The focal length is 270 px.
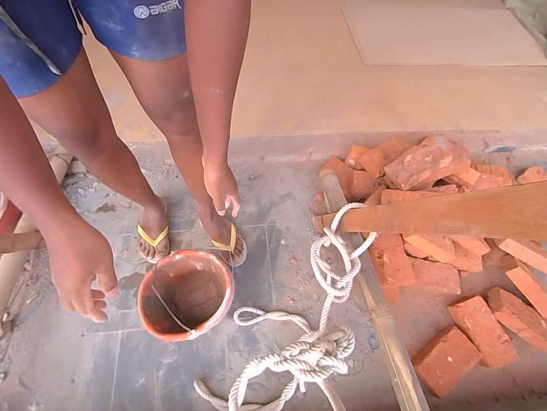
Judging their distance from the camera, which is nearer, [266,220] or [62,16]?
[62,16]

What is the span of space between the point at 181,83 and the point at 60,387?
2.932ft

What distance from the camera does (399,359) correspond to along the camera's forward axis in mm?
655

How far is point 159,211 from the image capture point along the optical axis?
924 millimetres

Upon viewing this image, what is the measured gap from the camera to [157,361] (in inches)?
30.84

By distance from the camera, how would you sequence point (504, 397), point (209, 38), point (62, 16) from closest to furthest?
1. point (209, 38)
2. point (62, 16)
3. point (504, 397)

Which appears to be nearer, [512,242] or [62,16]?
[62,16]

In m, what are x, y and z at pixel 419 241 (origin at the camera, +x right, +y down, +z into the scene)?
(0.478, 0.118, 0.902)

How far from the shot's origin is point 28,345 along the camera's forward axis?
0.758 metres

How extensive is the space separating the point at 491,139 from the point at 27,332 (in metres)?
1.938

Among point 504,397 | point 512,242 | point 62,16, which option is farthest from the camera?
point 512,242

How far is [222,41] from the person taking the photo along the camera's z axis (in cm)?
36.1

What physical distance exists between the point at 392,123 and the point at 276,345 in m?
1.083

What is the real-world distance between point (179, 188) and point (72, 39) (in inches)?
26.49

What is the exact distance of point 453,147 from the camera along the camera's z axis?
86.5cm

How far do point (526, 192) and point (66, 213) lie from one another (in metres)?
0.509

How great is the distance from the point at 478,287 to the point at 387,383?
0.478 m

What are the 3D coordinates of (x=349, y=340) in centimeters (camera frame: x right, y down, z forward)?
(15.2, 27.4, 54.6)

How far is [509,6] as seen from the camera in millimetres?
1762

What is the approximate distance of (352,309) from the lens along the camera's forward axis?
3.009 ft

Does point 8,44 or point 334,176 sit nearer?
point 8,44

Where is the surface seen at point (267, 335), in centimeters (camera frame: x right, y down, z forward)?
(-2.1, 41.5, 84.8)

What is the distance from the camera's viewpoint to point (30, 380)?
2.350 ft
